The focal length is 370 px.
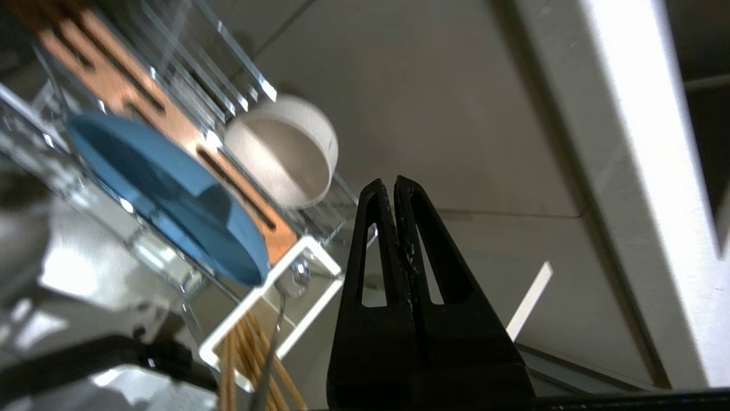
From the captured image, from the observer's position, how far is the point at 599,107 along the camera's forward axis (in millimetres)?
272

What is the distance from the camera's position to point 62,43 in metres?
0.31

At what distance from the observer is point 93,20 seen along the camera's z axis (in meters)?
0.32

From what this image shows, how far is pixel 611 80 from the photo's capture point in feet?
0.83

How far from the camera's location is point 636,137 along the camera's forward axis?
0.888 ft

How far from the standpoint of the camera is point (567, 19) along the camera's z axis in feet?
0.81

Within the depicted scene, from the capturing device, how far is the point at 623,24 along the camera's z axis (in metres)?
0.24

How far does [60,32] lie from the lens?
1.012 feet
